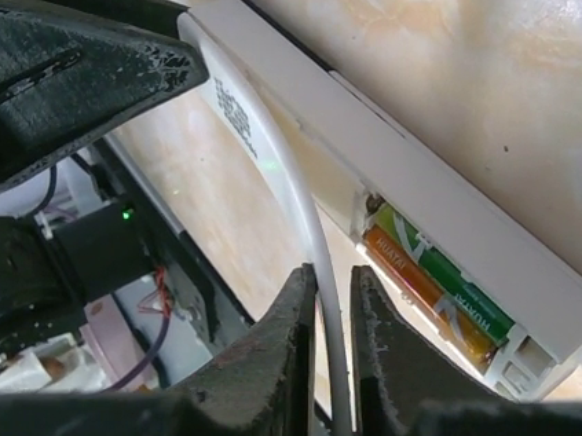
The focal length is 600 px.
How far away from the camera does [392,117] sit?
161 mm

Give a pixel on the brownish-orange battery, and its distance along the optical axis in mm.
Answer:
(428, 300), 141 mm

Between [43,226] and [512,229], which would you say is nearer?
[512,229]

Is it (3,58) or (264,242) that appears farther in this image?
(264,242)

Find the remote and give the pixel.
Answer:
(431, 183)

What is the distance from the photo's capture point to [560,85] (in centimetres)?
11.0

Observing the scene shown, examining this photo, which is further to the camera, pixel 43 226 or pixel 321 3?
pixel 43 226

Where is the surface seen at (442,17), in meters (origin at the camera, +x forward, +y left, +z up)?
(0.129, -0.034, 0.045)

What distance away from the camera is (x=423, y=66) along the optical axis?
0.464 feet

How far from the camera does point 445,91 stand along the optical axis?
139 millimetres

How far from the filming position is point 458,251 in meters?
0.130

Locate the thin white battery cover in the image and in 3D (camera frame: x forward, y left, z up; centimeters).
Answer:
(288, 171), at (14.8, 0.0, 1.2)

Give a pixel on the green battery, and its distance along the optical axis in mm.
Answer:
(453, 271), 133 mm

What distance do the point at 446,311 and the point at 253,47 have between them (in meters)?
0.094

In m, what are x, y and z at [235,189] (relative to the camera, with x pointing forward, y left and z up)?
(0.293, 0.026, 0.014)

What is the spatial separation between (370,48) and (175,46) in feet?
0.194

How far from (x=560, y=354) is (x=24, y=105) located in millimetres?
163

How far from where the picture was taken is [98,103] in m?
0.187

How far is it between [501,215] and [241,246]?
208mm

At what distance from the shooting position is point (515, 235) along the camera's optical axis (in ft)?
0.435

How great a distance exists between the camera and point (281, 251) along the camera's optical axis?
281mm
